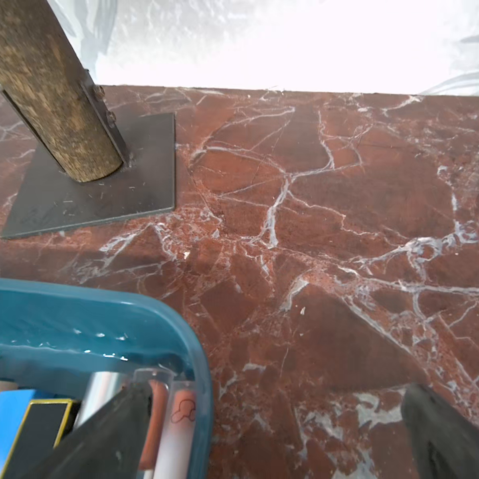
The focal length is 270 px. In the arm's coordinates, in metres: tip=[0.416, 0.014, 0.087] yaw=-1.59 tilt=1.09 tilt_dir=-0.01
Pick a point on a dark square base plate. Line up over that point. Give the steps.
Dark square base plate: at (133, 179)
Going straight down, the gripper lands at: (279, 416)
Error right in the picture ≈ -0.142 m
Error up in the picture ≈ 0.182 m
Picture right, in the arm's axes = (cos(yaw), sin(yaw)) = (cos(-1.59), sin(-1.59)) = (-0.019, -1.000)
Picture up, in the arm's axes = (-sin(yaw), cos(yaw)) = (1.000, -0.019)
Move = error right × picture right + error up × picture up = -0.142 × (-0.019, -1.000) + 0.182 × (1.000, -0.019) = (0.185, 0.139) m
Target = tip + move = (0.416, 0.014) + (0.185, 0.139) = (0.601, 0.153) m
Distance to move = √(0.185² + 0.139²) = 0.231 m
Lined up already (within 0.02 m)? 0.231 ≥ 0.02, so no
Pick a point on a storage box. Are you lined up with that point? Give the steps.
Storage box: at (45, 322)
Going straight down, the gripper lands at: (279, 416)
Error right in the picture ≈ -0.139 m
Error up in the picture ≈ 0.040 m
Picture right, in the arm's axes = (cos(yaw), sin(yaw)) = (cos(-1.59), sin(-1.59)) = (-0.019, -1.000)
Picture up, in the arm's axes = (-sin(yaw), cos(yaw)) = (1.000, -0.019)
Move = error right × picture right + error up × picture up = -0.139 × (-0.019, -1.000) + 0.040 × (1.000, -0.019) = (0.043, 0.138) m
Target = tip + move = (0.416, 0.014) + (0.043, 0.138) = (0.459, 0.152) m
Distance to move = √(0.043² + 0.138²) = 0.145 m
Lined up (within 0.02 m)? 0.145 ≥ 0.02, so no
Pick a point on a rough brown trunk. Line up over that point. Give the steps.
Rough brown trunk: at (37, 83)
Going straight down, the gripper lands at: (279, 416)
Error right in the picture ≈ -0.167 m
Error up in the picture ≈ 0.176 m
Picture right, in the arm's axes = (cos(yaw), sin(yaw)) = (cos(-1.59), sin(-1.59)) = (-0.019, -1.000)
Picture up, in the arm's axes = (-sin(yaw), cos(yaw)) = (1.000, -0.019)
Move = error right × picture right + error up × picture up = -0.167 × (-0.019, -1.000) + 0.176 × (1.000, -0.019) = (0.179, 0.164) m
Target = tip + move = (0.416, 0.014) + (0.179, 0.164) = (0.595, 0.178) m
Distance to move = √(0.179² + 0.164²) = 0.243 m
Lined up already (within 0.02 m)? 0.243 ≥ 0.02, so no
